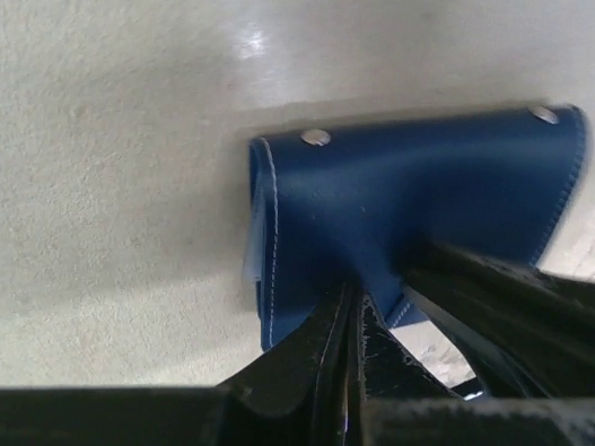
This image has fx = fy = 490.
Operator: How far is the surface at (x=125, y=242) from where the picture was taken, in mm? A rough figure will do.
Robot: 136 mm or so.
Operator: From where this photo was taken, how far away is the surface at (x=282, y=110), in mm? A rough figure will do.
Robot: 125 mm from the camera.
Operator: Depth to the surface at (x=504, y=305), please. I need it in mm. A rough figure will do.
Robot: About 117 mm from the camera.
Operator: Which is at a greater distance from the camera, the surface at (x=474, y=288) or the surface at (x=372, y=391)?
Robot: The surface at (x=474, y=288) is deeper.
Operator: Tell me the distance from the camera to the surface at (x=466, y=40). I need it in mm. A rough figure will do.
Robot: It's roughly 128 mm from the lens.
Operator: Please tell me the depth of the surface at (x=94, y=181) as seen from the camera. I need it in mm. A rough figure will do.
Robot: That's 123 mm.
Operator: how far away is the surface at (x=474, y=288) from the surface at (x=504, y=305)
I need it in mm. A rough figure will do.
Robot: I get 10 mm.
